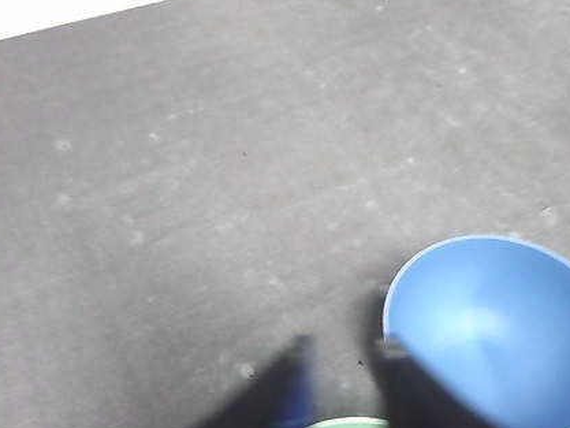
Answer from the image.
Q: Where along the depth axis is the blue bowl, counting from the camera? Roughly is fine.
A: The range from the camera to the blue bowl is 437 millimetres.
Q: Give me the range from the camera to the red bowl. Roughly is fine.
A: I can't find the red bowl in this picture.
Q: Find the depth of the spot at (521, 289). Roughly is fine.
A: Judging by eye, the spot at (521, 289) is 436 millimetres from the camera.
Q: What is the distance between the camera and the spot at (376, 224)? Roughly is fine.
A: The estimated depth of the spot at (376, 224) from the camera is 532 millimetres.
